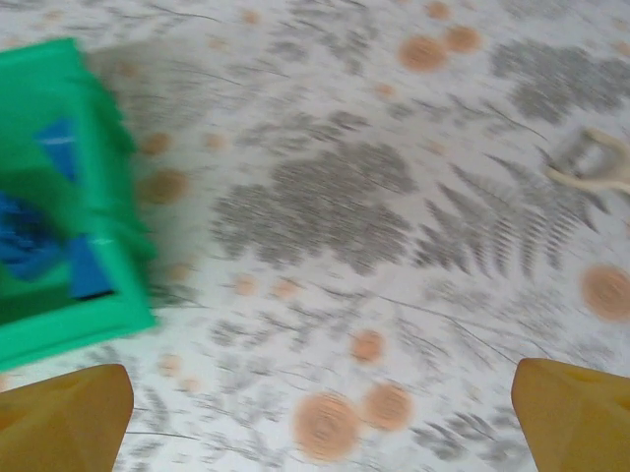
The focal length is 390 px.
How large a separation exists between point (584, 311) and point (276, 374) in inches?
8.45

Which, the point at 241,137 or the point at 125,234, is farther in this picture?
the point at 241,137

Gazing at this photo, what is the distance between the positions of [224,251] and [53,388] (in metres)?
0.198

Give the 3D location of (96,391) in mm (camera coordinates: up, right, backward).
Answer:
(-33, -47, -81)

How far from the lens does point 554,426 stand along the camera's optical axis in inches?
3.13

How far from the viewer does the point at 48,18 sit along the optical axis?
0.342 m

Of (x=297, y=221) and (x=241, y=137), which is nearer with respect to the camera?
(x=297, y=221)

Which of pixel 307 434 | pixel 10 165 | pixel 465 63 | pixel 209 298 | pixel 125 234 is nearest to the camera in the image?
pixel 125 234

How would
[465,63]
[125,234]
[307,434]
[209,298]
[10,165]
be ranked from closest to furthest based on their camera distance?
[125,234], [307,434], [209,298], [10,165], [465,63]

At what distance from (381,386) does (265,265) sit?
0.365 ft

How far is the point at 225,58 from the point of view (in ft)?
1.081

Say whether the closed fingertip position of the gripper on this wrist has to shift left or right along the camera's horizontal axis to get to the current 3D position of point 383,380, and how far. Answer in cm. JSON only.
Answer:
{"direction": "right", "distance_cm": 4.1}

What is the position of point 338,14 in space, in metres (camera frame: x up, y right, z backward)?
(0.202, 0.018, -0.347)

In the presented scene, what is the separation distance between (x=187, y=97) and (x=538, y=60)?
0.998 feet

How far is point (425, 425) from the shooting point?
9.39 inches

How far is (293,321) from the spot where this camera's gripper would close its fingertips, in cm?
16.8

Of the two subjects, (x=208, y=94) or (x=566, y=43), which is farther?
(x=566, y=43)

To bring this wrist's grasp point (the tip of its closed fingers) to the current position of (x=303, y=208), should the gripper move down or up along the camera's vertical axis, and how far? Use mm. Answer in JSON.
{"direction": "up", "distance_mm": 55}

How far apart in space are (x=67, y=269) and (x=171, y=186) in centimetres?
9.2

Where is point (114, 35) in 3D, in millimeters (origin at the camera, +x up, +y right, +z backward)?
(177, -180, -336)

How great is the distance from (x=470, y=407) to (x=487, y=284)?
0.082 m

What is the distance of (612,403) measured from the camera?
0.223 ft

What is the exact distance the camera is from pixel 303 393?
0.244m

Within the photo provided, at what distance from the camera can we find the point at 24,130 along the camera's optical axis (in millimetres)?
277

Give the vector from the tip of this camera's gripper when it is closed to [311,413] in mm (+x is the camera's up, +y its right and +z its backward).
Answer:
(-76, -5, -147)

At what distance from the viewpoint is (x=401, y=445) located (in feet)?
0.770

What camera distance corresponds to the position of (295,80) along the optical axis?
1.059 feet
